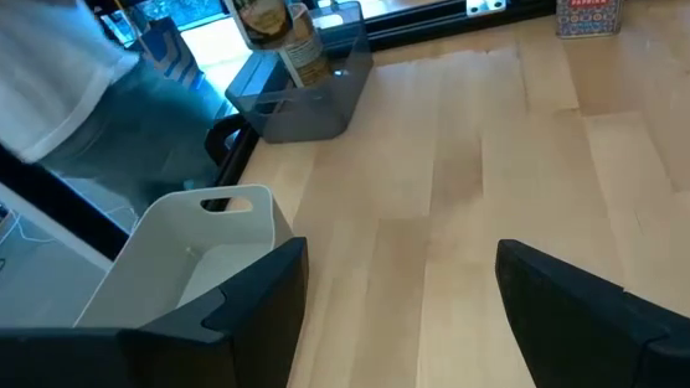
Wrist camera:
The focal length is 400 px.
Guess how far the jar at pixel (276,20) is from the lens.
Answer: 40.7 centimeters
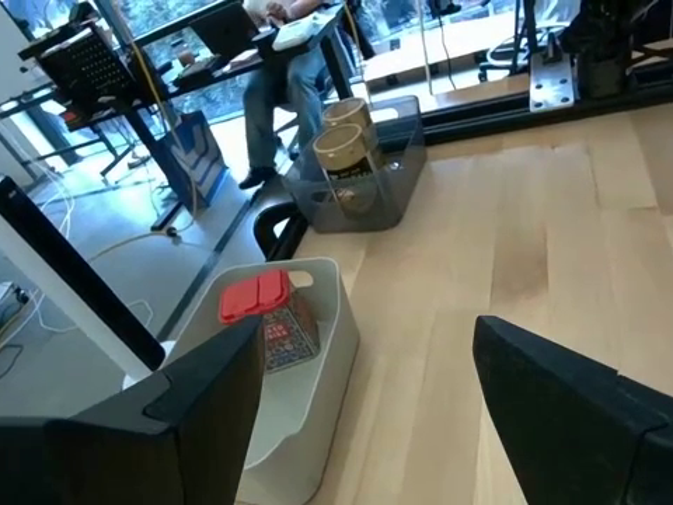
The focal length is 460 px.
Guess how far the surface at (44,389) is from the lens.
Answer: 190.5 centimeters
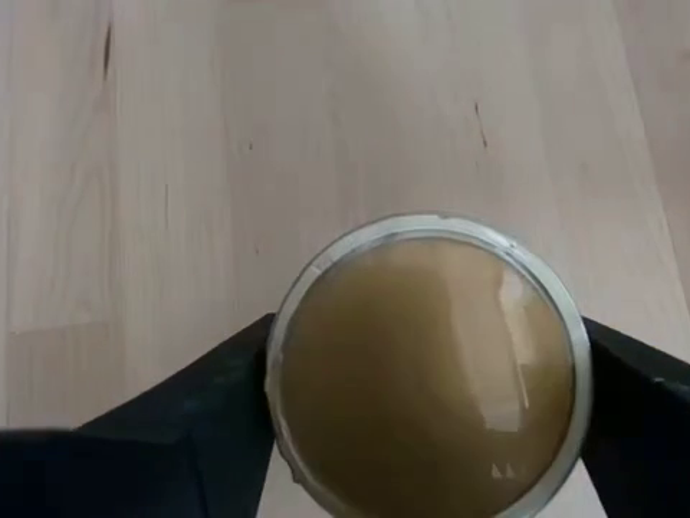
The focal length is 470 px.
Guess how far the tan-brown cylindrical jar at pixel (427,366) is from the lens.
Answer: 8.5 centimeters
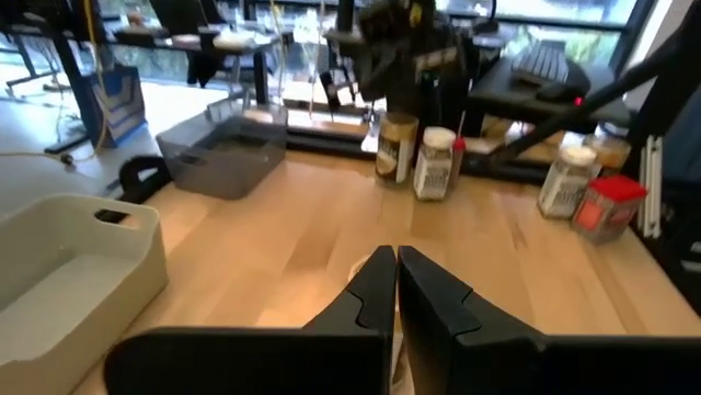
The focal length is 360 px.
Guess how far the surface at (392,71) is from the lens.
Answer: 40.8 centimeters
